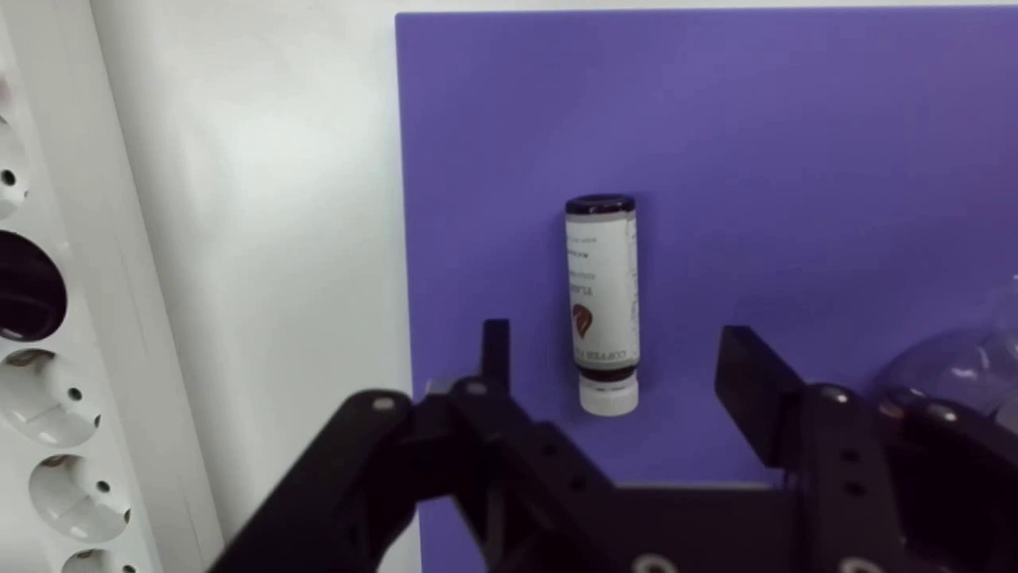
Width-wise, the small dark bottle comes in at 2.5 centimeters.
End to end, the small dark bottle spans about 8.4 centimeters.
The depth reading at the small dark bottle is 20.5 centimeters.
